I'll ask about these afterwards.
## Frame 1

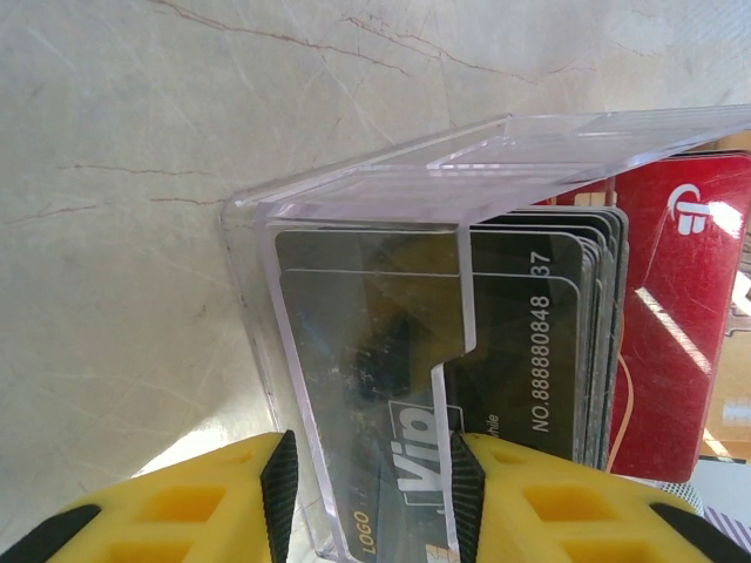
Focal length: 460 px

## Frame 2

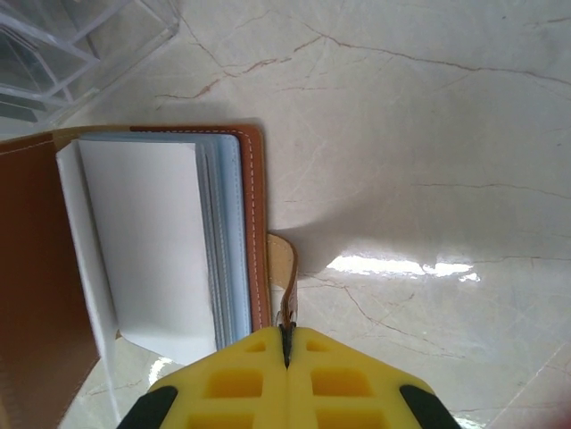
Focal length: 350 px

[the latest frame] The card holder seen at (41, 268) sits 0.087 metres from the gripper's fingertips.
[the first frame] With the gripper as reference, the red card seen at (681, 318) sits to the right.
